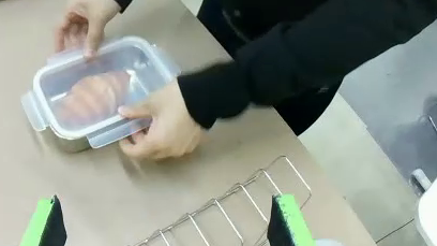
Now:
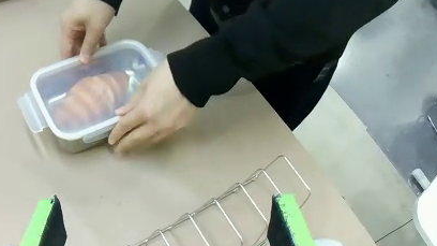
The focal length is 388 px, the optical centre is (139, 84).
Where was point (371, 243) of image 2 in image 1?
[371, 243]
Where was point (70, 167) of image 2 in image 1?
[70, 166]
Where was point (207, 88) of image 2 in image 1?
moved
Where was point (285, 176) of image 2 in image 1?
[286, 177]
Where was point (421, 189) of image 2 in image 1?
[422, 189]
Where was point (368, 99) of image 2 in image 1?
[370, 99]
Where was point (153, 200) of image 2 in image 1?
[154, 200]
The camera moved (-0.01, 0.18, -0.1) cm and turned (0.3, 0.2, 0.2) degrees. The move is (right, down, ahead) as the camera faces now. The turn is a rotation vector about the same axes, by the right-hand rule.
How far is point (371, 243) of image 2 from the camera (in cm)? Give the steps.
Match in image 1: (371, 243)
Lens distortion: too large to triangulate
Depth by eye ≈ 48.2 cm
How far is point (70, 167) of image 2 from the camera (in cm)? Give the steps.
Match in image 1: (70, 166)
Lens distortion: small
With the camera's turn undone = (70, 166) rotated by (-0.3, -0.2, -0.2) degrees = (69, 168)
Disparity in x = 69 − 70 = -1 px, too small to triangulate
Depth by eye ≈ 53.5 cm
